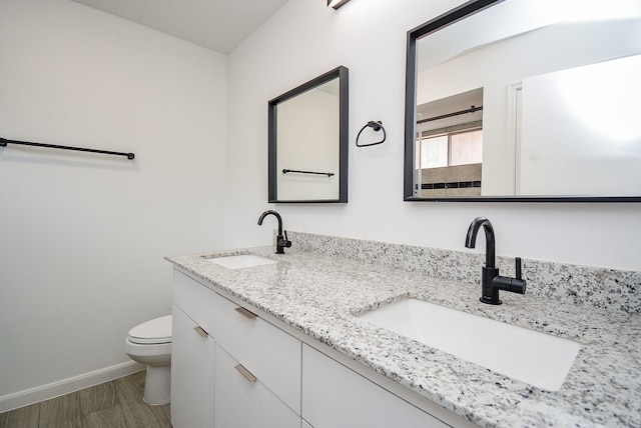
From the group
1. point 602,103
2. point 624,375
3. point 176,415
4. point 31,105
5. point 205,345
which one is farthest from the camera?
point 31,105

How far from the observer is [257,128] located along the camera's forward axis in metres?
2.12

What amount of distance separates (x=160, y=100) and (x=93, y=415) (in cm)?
205

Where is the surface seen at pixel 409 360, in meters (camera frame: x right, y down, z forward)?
(0.15, 0.25, 0.49)

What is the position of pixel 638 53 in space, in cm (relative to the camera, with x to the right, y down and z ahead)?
(77, -39, 70)

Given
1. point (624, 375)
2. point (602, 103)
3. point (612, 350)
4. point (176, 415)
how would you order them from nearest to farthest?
point (624, 375) → point (612, 350) → point (602, 103) → point (176, 415)

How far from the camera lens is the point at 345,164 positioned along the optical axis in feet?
4.62

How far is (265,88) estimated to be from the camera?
80.0 inches

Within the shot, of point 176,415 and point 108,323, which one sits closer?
point 176,415

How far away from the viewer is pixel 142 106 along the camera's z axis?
2086 mm

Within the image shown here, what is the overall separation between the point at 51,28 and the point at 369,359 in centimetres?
253

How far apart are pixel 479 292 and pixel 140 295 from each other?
7.12ft

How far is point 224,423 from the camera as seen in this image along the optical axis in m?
1.01

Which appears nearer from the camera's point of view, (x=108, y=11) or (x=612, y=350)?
(x=612, y=350)

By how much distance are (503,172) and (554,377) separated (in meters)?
0.58

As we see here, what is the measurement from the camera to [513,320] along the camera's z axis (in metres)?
0.68

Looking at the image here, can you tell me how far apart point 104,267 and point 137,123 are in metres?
1.02

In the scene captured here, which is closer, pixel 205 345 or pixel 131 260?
pixel 205 345

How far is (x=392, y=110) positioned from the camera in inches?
48.1

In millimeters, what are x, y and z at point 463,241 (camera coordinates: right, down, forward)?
(496, 96, 1005)

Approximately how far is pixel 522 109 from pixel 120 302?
247 centimetres

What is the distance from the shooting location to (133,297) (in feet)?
6.73

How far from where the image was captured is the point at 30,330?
5.60 feet
